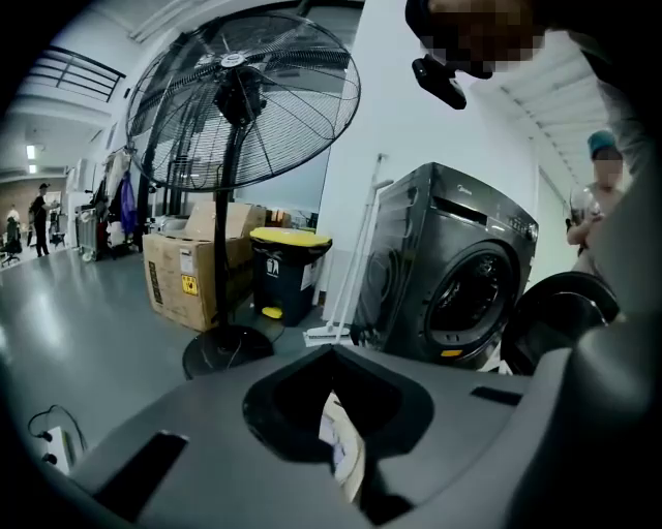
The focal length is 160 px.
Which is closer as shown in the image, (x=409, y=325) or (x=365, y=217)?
(x=409, y=325)

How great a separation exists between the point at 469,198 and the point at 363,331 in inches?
26.16

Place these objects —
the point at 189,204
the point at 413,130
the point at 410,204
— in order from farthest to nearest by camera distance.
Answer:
the point at 189,204
the point at 413,130
the point at 410,204

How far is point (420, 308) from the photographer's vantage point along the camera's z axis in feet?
1.33

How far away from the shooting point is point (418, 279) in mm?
382

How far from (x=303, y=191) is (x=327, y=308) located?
40.91 inches

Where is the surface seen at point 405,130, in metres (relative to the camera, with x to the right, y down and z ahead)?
(0.562, -1.011, 0.873)

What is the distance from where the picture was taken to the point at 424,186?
0.34 meters

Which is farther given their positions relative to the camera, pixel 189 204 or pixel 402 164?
pixel 189 204

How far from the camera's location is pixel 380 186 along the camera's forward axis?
0.52m

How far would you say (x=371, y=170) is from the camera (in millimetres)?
971

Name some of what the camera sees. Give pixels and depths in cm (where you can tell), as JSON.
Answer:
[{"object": "dark washing machine", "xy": [454, 280]}, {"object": "yellow-lidded bin", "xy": [287, 271], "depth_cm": 81.8}, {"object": "pedestal fan", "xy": [243, 99]}, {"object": "cardboard box", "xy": [190, 273], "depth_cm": 56.8}]

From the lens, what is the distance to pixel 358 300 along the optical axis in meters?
0.95

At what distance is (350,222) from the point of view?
1.06 metres

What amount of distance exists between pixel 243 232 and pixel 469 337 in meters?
1.28

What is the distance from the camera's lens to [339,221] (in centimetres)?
106.1

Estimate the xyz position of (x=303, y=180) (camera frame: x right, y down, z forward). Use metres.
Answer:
(-0.241, -0.787, 1.306)

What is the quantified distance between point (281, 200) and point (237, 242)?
713mm
